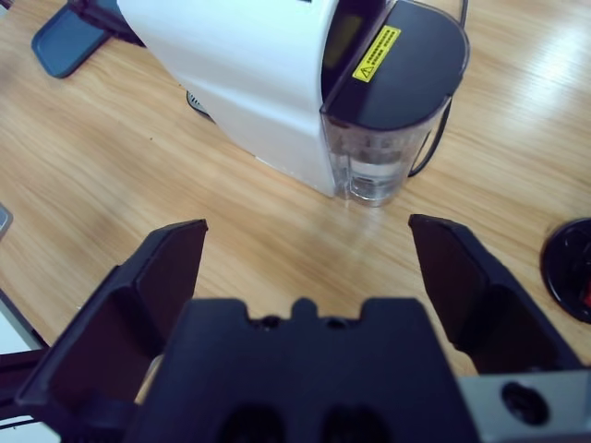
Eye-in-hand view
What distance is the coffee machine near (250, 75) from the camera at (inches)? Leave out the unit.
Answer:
7.8
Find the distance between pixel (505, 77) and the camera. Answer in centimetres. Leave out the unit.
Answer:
33.9
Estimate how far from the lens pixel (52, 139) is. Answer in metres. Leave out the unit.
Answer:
0.466
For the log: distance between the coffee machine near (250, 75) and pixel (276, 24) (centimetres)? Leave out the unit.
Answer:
4.7
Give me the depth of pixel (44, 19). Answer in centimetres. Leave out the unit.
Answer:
54.9
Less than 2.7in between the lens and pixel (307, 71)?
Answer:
no
